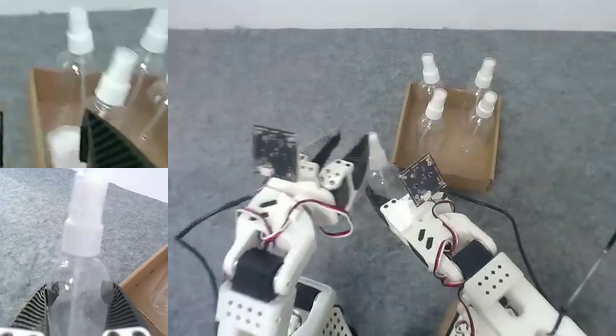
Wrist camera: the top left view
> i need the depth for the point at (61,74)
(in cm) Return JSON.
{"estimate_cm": 34.2}
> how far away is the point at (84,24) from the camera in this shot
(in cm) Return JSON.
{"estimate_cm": 29.3}
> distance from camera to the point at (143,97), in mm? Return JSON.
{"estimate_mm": 395}
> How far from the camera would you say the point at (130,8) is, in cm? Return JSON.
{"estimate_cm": 55.2}
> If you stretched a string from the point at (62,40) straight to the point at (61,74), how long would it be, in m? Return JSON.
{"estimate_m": 0.099}
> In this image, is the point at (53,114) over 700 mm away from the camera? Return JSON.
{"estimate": false}
